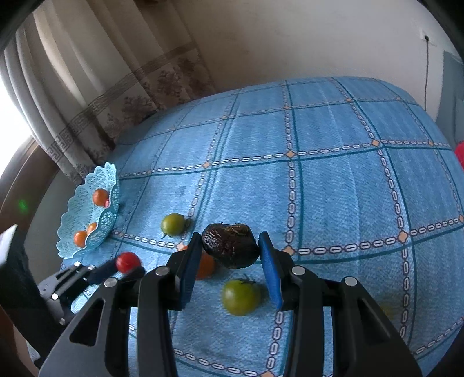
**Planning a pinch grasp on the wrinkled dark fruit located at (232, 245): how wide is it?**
Close to 1.4 in.

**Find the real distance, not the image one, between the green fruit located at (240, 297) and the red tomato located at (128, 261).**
Looks like 4.7 in.

